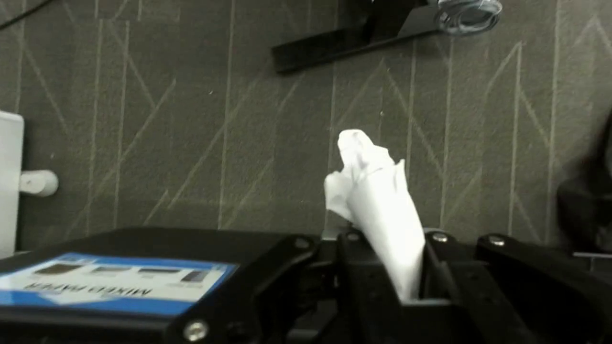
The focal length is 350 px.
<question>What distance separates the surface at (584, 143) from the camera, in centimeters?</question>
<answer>103 centimeters</answer>
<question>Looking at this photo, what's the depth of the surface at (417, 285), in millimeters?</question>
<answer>128 millimeters</answer>
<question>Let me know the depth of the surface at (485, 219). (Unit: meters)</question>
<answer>1.02 meters</answer>
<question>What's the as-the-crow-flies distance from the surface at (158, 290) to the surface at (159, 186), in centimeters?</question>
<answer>66 centimeters</answer>
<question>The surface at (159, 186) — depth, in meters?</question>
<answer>1.03 meters</answer>
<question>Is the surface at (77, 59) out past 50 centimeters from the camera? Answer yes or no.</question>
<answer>yes</answer>
